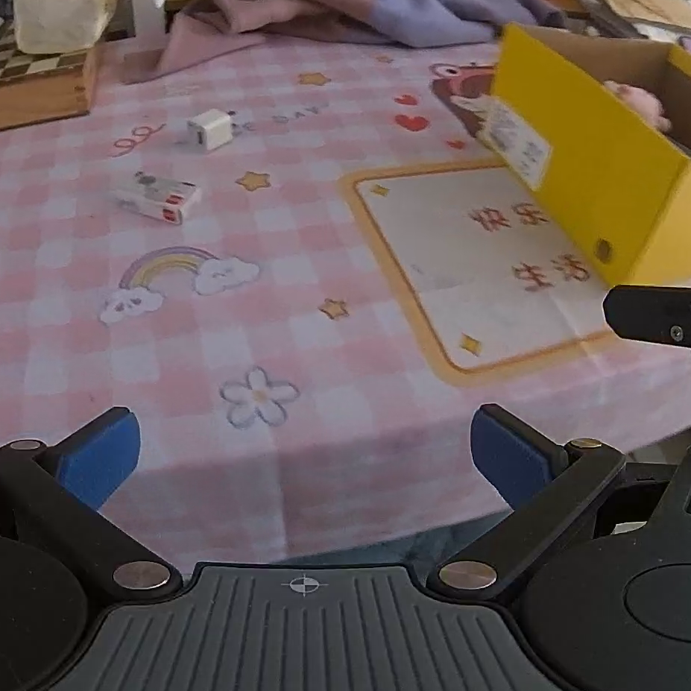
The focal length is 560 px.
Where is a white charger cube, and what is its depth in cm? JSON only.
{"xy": [209, 130], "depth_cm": 44.5}
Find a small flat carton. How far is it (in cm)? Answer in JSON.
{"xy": [158, 197], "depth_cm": 38.9}
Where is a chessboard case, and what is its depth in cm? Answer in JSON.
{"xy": [26, 89], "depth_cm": 47.0}
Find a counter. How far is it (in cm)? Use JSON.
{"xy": [305, 361], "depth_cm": 31.2}
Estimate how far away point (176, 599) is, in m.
0.056
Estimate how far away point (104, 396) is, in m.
0.286
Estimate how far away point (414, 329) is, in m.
0.332
